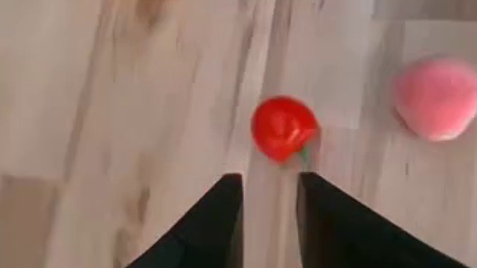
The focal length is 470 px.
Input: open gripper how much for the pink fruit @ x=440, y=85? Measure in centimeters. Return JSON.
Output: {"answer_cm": 2.8}
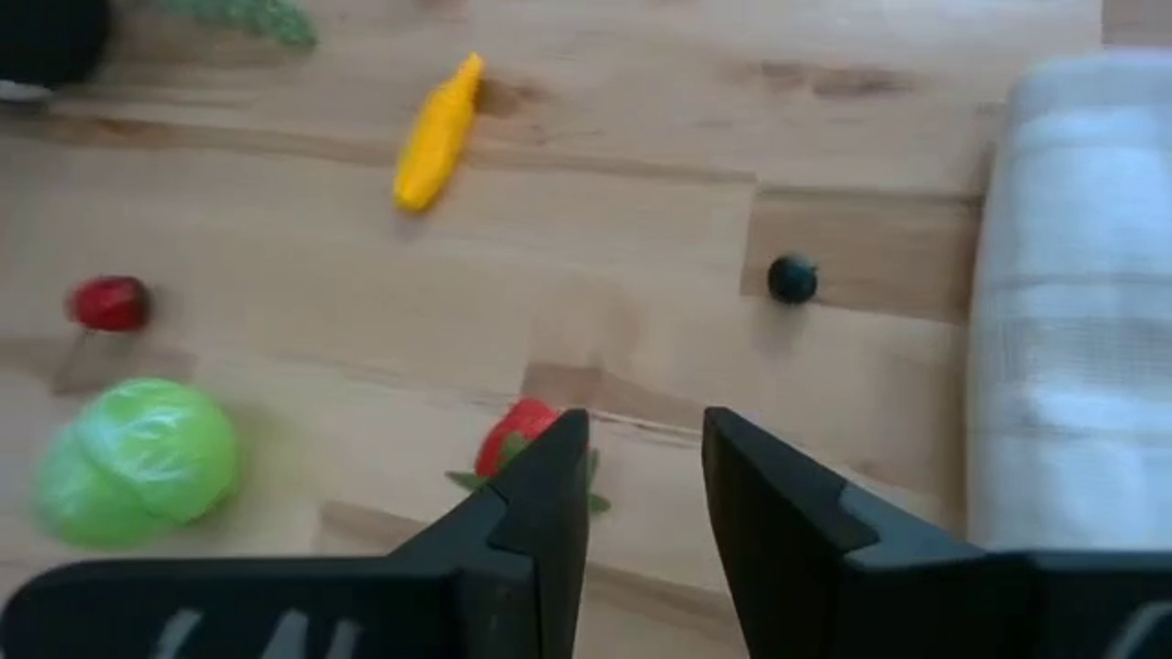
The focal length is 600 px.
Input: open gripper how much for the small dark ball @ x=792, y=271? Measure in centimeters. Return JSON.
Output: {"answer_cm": 1.4}
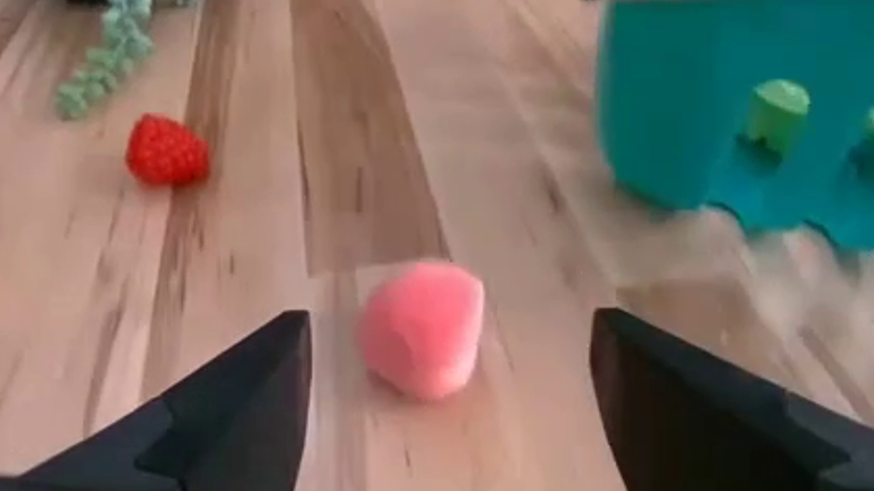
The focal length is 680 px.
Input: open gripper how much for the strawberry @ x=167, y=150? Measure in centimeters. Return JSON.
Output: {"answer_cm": 2.5}
